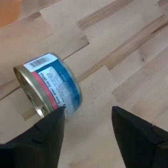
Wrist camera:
**What is the lateral distance, with direction, from the gripper tips to the tin can at [49, 90]? Answer in centimetres.**
left by 3.5

**Depth estimate for the tin can at [49, 90], please. Answer in centimetres.**
14.5

